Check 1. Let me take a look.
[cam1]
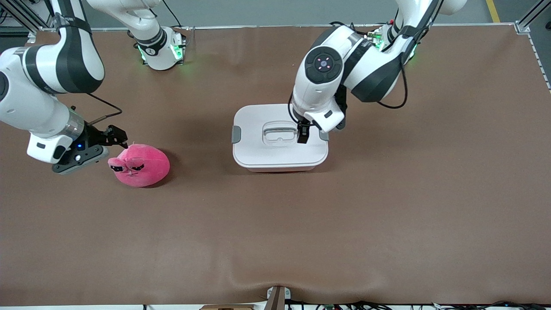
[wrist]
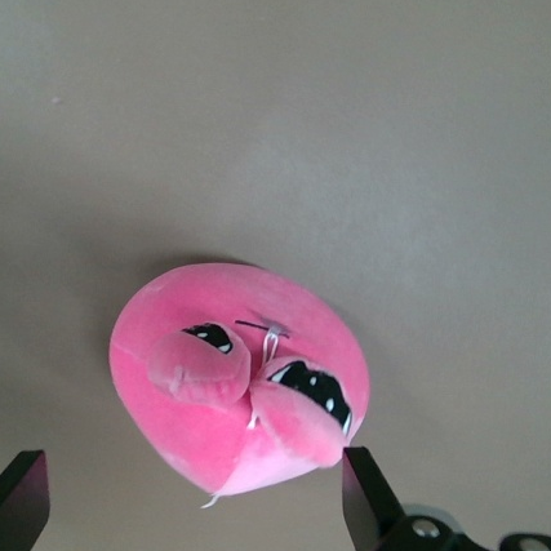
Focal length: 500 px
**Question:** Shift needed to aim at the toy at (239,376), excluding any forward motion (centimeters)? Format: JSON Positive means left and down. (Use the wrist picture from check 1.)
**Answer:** {"left_cm": -1.7, "down_cm": -0.2}

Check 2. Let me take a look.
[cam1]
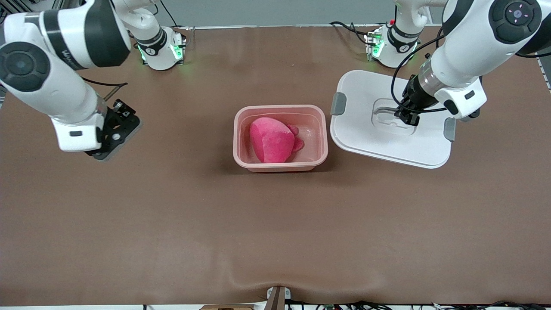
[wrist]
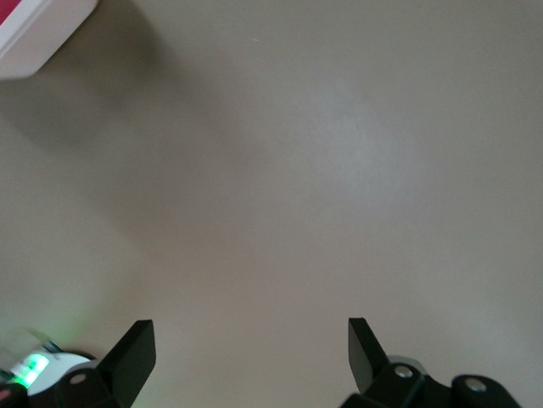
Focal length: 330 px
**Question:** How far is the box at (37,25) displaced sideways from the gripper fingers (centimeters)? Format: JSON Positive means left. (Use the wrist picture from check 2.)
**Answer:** {"left_cm": 23.3}

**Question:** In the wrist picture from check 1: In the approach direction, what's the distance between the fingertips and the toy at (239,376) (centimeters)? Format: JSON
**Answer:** {"value_cm": 7.8}

